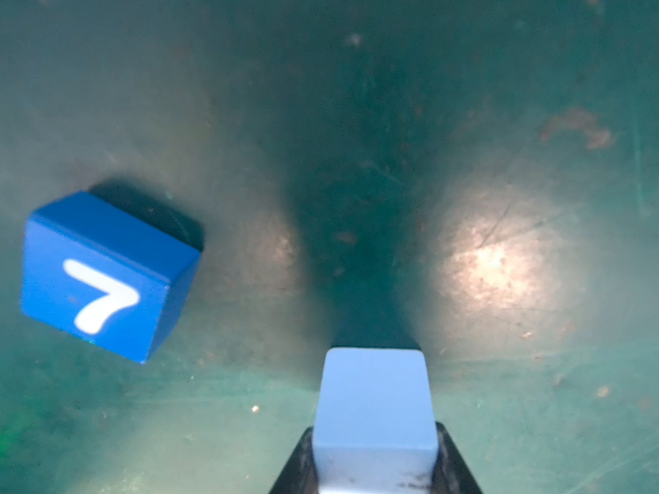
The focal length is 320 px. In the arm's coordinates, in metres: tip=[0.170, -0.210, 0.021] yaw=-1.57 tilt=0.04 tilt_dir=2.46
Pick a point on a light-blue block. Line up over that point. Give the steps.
Light-blue block: at (373, 396)
Spot straight below the gripper: (368, 442)
Error right in the picture ≈ 0.001 m
Error up in the picture ≈ 0.019 m
Picture right, in the arm's axes = (cos(yaw), sin(yaw)) = (cos(-1.57), sin(-1.57)) = (0.001, -1.000)
Picture up, in the arm's axes = (-sin(yaw), cos(yaw)) = (1.000, 0.001)
Move = error right * picture right + error up * picture up = 0.001 * (0.001, -1.000) + 0.019 * (1.000, 0.001) = (0.019, -0.001) m
Goal = tip + move = (0.170, -0.210) + (0.019, -0.001) = (0.189, -0.211) m
Distance to move = sqrt(0.019^2 + (-0.001)^2) = 0.019 m
Lined up before moving (within 0.02 m)? 0.019 < 0.02, so yes
